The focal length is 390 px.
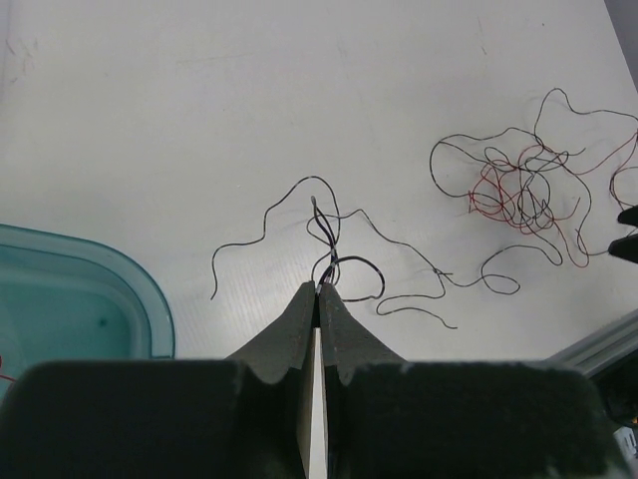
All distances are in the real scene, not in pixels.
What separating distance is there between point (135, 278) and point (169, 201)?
0.114 m

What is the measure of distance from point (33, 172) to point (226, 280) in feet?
0.635

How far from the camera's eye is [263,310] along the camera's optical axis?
38.7 centimetres

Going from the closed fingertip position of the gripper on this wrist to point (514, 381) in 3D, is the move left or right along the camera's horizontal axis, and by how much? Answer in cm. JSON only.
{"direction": "right", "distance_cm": 1.9}

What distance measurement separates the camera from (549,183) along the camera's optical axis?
52.8 centimetres

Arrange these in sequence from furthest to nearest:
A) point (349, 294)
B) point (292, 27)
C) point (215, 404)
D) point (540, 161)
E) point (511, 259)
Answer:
point (540, 161) > point (511, 259) > point (292, 27) > point (349, 294) > point (215, 404)

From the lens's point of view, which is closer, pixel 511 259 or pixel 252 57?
pixel 252 57

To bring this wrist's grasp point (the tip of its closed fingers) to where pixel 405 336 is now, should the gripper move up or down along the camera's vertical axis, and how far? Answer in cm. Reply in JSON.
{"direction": "down", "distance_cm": 8.3}

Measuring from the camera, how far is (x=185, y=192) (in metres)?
0.384

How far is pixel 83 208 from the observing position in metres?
0.356

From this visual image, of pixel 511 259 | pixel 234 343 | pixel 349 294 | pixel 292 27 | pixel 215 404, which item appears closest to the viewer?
pixel 215 404

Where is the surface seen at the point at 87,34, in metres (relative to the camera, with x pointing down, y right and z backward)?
(-0.203, -0.211, -0.379)

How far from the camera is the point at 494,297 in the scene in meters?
0.467

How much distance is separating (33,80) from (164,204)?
15.8cm

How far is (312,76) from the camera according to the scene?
0.445 metres

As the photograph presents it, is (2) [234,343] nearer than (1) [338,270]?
Yes

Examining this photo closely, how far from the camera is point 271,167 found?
41.3 cm

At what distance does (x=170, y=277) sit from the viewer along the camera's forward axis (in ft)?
1.208

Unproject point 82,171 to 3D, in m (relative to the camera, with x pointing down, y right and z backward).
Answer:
(-0.068, -0.206, -0.360)

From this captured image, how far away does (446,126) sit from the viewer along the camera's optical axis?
491 millimetres

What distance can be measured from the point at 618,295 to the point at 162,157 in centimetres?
62.1

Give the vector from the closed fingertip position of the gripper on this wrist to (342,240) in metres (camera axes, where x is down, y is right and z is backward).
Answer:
(-0.022, 0.039, -0.273)

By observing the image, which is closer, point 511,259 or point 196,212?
point 196,212

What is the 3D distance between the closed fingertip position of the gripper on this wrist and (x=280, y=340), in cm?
6.1

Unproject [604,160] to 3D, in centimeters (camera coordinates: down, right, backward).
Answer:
(-12.7, 44.6, -56.7)

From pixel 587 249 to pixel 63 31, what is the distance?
26.55 inches

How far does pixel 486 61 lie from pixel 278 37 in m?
0.297
